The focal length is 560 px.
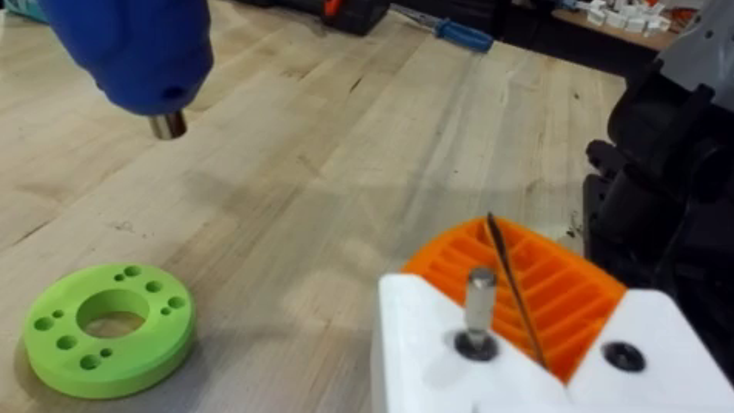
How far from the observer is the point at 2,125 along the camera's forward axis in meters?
0.479

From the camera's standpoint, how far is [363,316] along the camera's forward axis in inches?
15.04

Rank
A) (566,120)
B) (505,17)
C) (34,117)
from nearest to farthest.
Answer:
(34,117) → (566,120) → (505,17)

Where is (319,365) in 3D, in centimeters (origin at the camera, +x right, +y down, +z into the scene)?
(-2.9, 9.8, 34.3)

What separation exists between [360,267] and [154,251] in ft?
0.485

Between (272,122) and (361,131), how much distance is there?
9.3 cm

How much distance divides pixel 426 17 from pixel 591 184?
509 millimetres

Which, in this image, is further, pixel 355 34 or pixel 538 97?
pixel 355 34

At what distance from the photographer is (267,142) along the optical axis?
1.765 ft

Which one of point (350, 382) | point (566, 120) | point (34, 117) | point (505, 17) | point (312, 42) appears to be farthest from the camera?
point (505, 17)

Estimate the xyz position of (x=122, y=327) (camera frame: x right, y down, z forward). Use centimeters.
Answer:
(-14.6, 7.2, 33.2)

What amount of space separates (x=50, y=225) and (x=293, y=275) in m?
0.176

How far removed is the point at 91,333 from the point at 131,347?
3.9cm

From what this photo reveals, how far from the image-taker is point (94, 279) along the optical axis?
0.336 m

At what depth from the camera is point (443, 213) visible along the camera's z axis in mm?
499

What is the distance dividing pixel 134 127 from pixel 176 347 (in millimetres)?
277

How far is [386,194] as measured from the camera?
506 millimetres

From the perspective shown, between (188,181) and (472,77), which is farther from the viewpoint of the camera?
(472,77)

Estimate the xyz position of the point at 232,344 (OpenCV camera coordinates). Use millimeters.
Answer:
(-83, 85, 343)

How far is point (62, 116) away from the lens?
0.507m

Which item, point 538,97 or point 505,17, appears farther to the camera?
point 505,17

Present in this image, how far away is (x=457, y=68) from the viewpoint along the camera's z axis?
78.8 centimetres

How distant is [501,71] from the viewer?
0.807m
